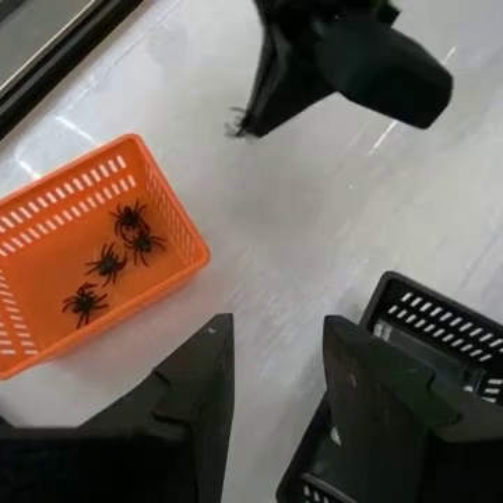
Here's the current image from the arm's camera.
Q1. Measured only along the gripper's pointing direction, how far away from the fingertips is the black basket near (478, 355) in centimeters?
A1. ~16.8 cm

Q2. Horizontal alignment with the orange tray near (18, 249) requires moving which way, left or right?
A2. Left

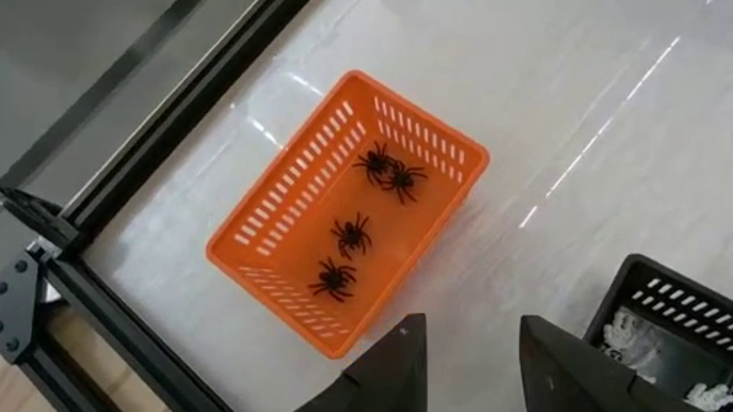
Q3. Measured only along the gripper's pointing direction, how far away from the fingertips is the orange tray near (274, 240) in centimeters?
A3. ~21.5 cm

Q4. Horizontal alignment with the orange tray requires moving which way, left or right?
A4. Left

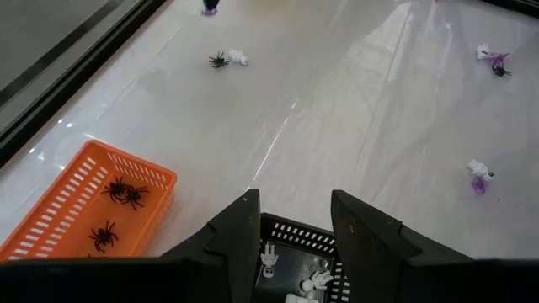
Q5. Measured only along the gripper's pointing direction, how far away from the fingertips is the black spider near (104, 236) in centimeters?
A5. ~15.9 cm

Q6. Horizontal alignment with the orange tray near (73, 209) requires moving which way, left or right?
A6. Left

